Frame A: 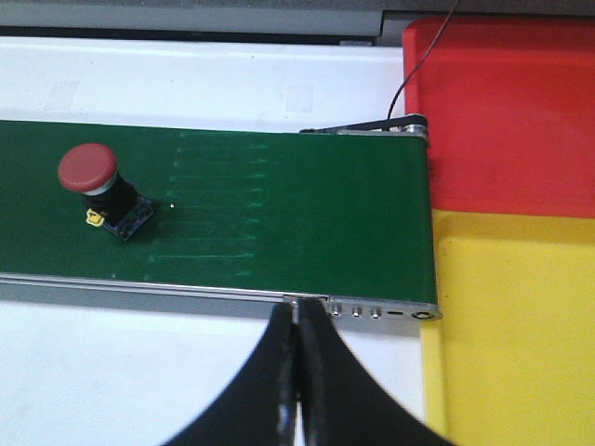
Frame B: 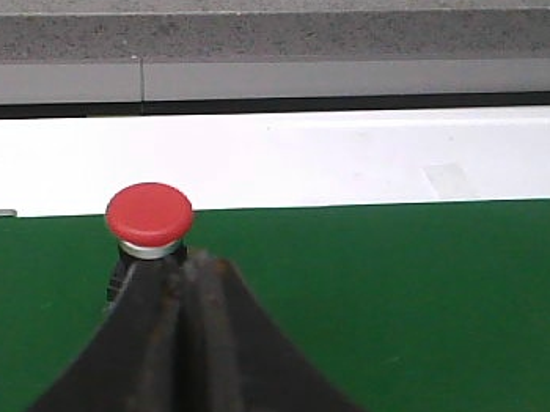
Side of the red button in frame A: left.
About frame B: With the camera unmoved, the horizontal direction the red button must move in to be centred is right.
